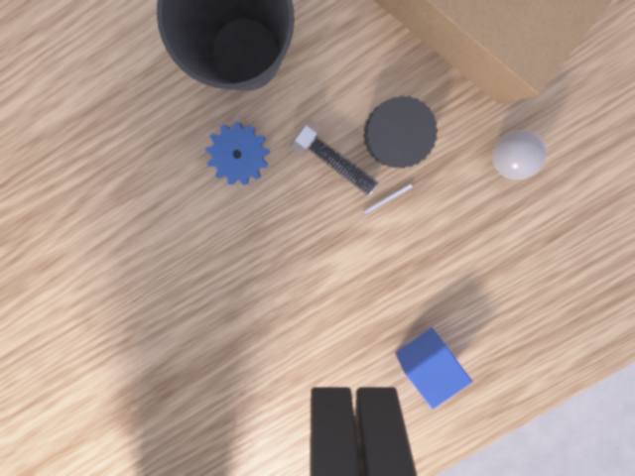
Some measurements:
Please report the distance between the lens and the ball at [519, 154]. Approx. 13.4 inches.
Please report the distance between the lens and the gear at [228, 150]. Approx. 13.9 inches.
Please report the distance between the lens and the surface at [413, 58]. Approx. 14.2 inches.
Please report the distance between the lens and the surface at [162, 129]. Approx. 14.3 inches.
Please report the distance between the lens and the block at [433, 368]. Approx. 14.5 inches.
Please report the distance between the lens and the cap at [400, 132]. Approx. 13.7 inches.
